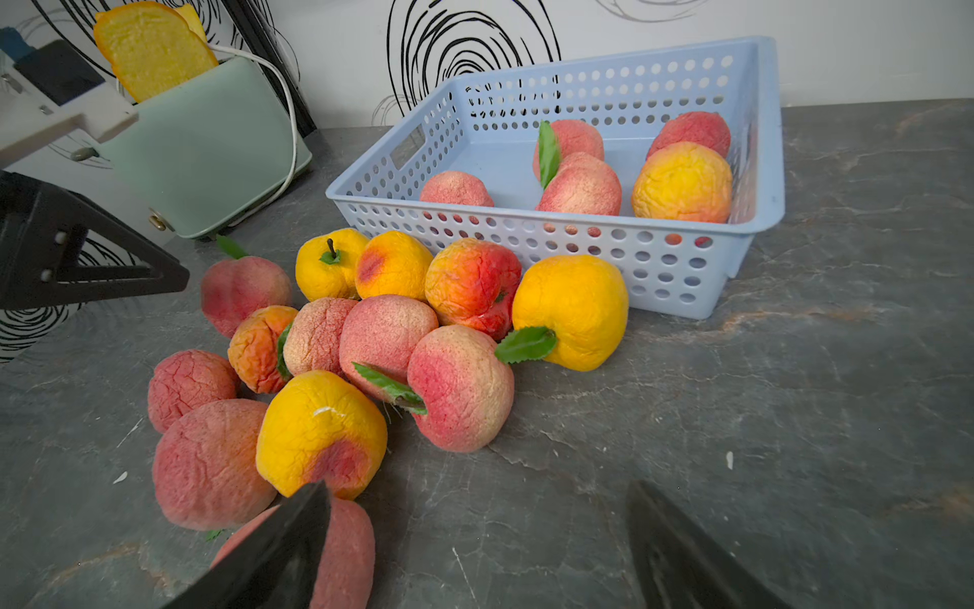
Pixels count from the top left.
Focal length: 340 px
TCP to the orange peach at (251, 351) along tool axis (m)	0.15
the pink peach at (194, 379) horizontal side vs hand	left
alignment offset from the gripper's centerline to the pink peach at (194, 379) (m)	left: 0.22, then down: 0.08
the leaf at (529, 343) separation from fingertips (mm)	117
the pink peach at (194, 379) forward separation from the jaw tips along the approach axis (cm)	14
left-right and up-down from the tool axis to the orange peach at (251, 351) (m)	left: 0.17, then down: 0.06
